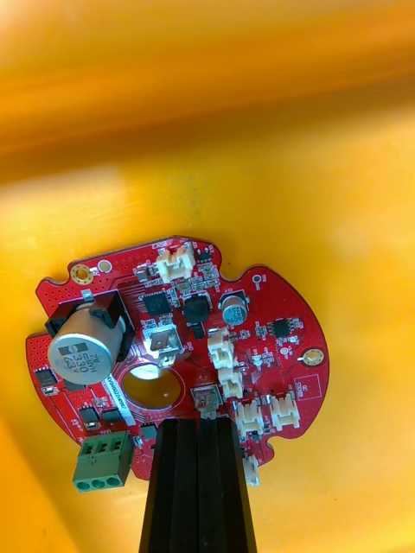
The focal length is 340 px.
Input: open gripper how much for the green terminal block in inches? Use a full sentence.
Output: Width-wise, the green terminal block comes in at 0.7 inches.
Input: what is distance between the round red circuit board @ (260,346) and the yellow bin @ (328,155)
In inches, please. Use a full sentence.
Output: The 3D distance between the round red circuit board and the yellow bin comes to 2.3 inches.
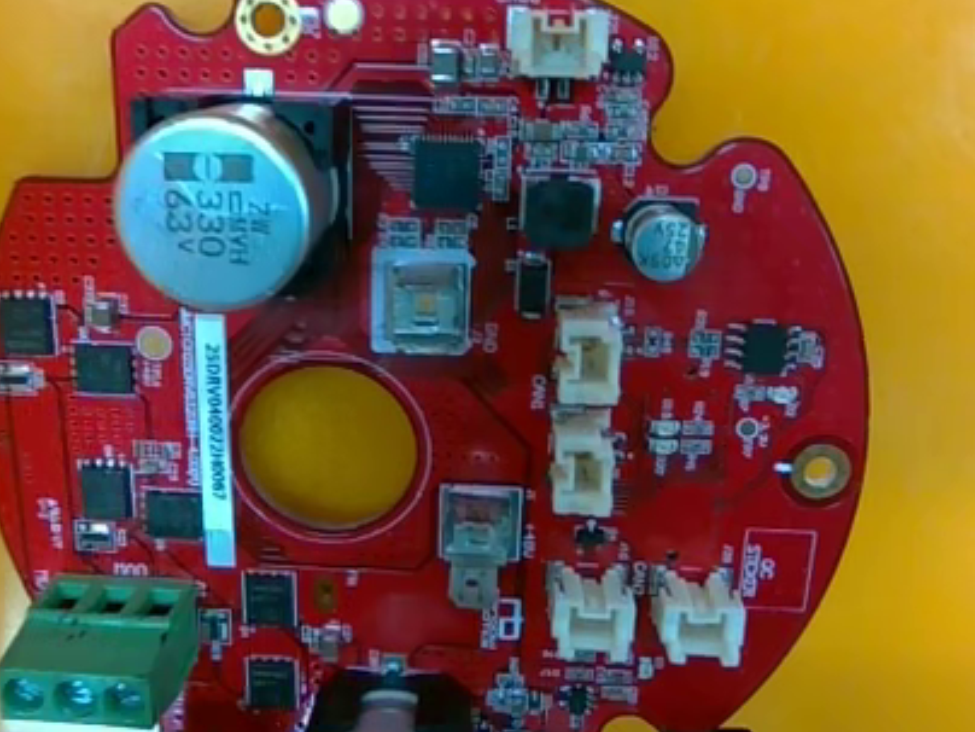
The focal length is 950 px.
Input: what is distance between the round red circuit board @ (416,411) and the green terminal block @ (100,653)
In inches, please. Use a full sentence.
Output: The 3D distance between the round red circuit board and the green terminal block comes to 1.5 inches.
